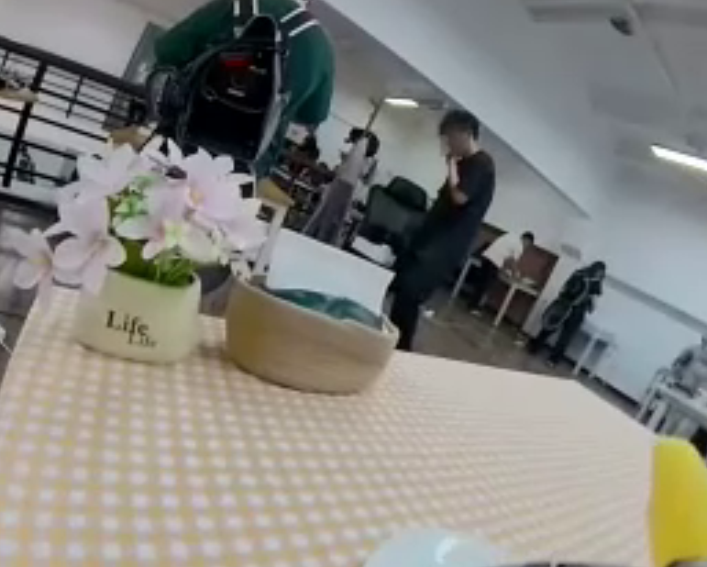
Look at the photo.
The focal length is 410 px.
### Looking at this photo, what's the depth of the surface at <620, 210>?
4.82 metres

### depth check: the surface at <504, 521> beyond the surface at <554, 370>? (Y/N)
N

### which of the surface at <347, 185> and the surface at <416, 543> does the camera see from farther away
the surface at <347, 185>

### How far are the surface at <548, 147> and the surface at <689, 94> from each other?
1.74 metres

